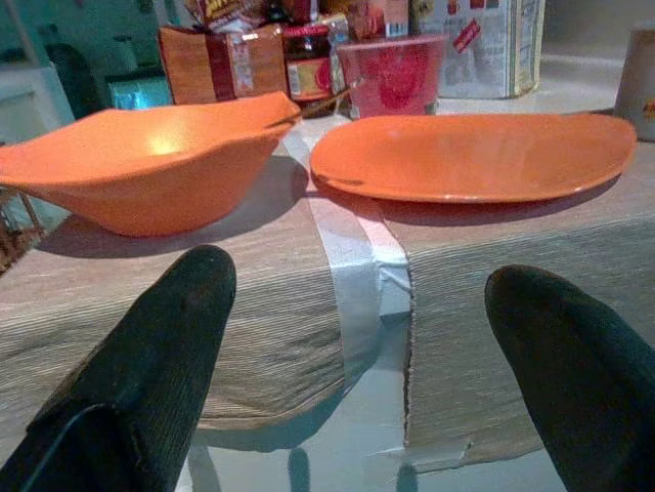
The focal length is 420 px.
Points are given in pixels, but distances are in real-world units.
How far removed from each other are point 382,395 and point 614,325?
9.22 inches

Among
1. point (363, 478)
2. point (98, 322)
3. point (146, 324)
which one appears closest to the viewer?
point (146, 324)

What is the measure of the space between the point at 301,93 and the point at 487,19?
0.791 feet

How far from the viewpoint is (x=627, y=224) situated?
0.718 ft

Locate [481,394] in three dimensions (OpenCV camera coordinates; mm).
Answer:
(103, 101, 281)

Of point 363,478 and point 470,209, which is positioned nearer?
point 470,209

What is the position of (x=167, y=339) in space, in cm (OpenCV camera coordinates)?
(-2.6, 1.5, 6.7)

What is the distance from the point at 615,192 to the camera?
0.247m

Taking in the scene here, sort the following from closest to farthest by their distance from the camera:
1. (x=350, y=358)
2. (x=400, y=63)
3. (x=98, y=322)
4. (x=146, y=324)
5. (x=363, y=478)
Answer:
(x=146, y=324)
(x=98, y=322)
(x=350, y=358)
(x=363, y=478)
(x=400, y=63)

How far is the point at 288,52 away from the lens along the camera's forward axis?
1.717 ft

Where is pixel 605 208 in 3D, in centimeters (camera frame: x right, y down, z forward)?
(15.3, -2.1, 22.9)

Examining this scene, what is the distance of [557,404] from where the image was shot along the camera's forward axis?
7.5 centimetres

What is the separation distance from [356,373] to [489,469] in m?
0.182

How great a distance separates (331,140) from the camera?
0.368m

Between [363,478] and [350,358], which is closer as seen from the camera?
[350,358]

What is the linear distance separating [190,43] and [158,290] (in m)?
0.557

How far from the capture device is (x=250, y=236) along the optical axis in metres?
0.245

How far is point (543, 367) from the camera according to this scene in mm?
78

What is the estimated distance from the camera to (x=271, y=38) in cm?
54.2

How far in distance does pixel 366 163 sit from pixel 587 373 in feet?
0.882

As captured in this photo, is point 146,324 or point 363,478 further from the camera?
point 363,478

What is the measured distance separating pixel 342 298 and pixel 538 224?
4.41 inches

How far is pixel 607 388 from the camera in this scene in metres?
0.063
